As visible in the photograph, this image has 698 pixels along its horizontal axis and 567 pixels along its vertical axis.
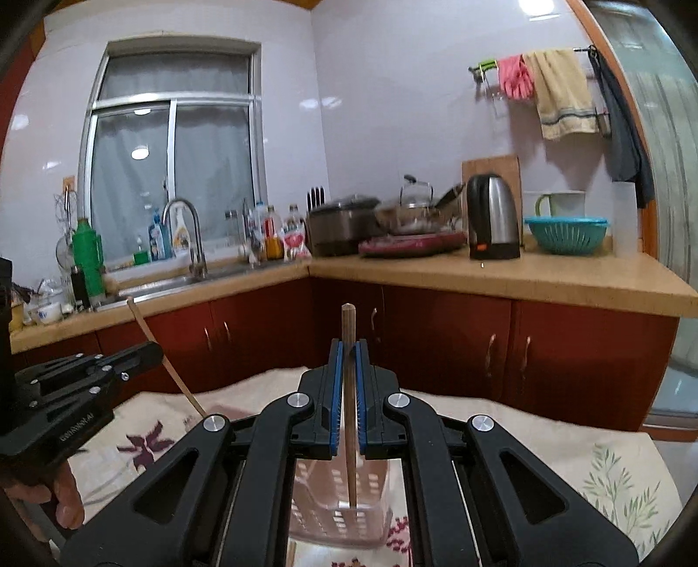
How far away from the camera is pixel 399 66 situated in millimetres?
1061

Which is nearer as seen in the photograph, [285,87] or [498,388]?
[498,388]

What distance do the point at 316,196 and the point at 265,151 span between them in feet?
1.593

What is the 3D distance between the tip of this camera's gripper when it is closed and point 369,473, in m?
0.141

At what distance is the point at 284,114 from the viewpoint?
4.732 ft

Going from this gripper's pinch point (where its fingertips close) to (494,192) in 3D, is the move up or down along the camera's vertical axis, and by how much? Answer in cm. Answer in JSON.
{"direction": "up", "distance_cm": 25.9}

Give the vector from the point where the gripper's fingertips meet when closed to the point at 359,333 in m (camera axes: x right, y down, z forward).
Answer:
(0.031, 0.131, 0.716)

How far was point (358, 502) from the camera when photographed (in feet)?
0.542

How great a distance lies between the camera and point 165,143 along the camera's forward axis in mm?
1150

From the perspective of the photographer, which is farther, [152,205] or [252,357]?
[152,205]

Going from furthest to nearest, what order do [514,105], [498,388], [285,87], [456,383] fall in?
[285,87]
[514,105]
[456,383]
[498,388]

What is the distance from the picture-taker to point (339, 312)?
0.908 metres

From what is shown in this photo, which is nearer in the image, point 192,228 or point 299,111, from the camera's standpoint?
point 192,228

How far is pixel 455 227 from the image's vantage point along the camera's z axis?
2.942 feet

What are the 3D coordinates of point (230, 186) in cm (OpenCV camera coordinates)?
(-72.9, -58.3, 146.3)

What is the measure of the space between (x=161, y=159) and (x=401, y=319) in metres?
1.536

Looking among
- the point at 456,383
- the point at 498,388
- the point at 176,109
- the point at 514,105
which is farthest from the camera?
the point at 176,109

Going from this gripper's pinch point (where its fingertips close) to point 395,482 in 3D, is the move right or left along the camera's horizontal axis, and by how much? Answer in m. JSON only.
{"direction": "right", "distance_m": 0.057}

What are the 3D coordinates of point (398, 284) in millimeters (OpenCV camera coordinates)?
(122, 7, 659)

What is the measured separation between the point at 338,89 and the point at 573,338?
5.858ft

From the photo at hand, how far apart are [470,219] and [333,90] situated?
144.7cm

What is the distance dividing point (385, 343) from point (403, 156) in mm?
934

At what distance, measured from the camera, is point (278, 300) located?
926 mm

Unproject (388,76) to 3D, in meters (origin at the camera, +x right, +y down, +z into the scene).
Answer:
(0.209, -1.101, 1.130)

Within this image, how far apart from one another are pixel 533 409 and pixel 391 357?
0.420 meters

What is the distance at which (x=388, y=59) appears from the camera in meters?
1.086

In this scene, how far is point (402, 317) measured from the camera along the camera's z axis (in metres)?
0.682
